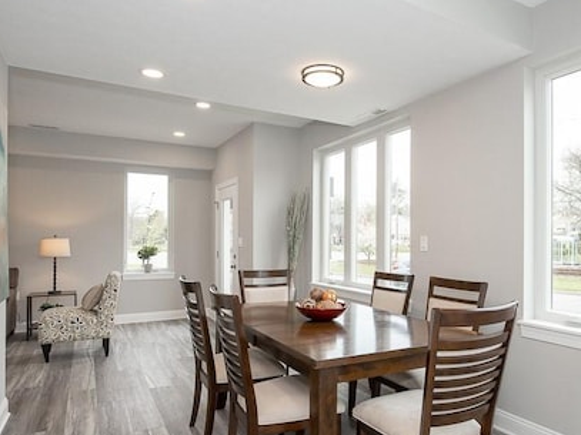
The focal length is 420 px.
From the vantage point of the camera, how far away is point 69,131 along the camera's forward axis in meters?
6.23

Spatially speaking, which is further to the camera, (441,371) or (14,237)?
(14,237)

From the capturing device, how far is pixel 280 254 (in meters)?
5.49

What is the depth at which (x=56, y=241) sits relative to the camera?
5.93 meters

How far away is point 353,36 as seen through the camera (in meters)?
2.57

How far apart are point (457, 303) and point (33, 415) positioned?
3.12 metres

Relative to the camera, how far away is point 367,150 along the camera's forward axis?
4.57m

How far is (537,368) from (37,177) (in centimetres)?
658

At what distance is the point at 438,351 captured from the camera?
1514 mm

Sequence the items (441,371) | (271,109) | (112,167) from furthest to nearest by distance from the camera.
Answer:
(112,167)
(271,109)
(441,371)

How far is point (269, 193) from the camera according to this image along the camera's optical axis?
5463mm

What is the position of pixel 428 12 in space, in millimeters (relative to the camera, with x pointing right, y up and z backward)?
(744, 1088, -2280)

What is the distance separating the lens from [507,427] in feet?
8.69

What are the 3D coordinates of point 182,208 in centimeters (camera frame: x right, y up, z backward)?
(-174, 12, -717)

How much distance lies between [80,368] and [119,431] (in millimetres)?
1804

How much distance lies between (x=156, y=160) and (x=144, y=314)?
7.85 ft

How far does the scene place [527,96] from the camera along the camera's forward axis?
2717mm

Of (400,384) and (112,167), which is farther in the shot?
(112,167)

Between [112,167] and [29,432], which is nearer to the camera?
[29,432]

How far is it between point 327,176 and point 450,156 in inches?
85.1

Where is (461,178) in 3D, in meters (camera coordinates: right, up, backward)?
(1.31, 0.29, -3.15)

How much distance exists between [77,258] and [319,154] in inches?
154

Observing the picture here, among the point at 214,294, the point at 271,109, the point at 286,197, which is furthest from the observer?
the point at 286,197
